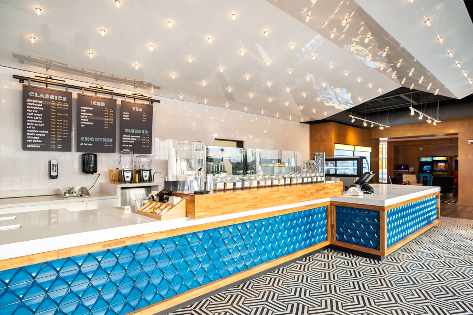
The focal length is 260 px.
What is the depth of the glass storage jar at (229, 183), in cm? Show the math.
Opposite edges: (228, 176), (228, 189)
Real span ≈ 14.8 cm
Span in the image = 189 - 176 = 13 px
Distance from the camera = focal length * real span / span in the image = 260 * 14.8 / 13 = 296.0 cm
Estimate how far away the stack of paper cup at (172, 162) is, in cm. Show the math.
Opposite edges: (172, 147), (172, 181)
Real span ≈ 35.9 cm
Span in the image = 181 - 147 = 34 px
Distance from the camera = focal length * real span / span in the image = 260 * 35.9 / 34 = 274.5 cm
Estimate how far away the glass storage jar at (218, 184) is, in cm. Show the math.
Opposite edges: (218, 176), (218, 190)
Real span ≈ 15.3 cm
Span in the image = 190 - 176 = 14 px
Distance from the camera = focal length * real span / span in the image = 260 * 15.3 / 14 = 284.1 cm
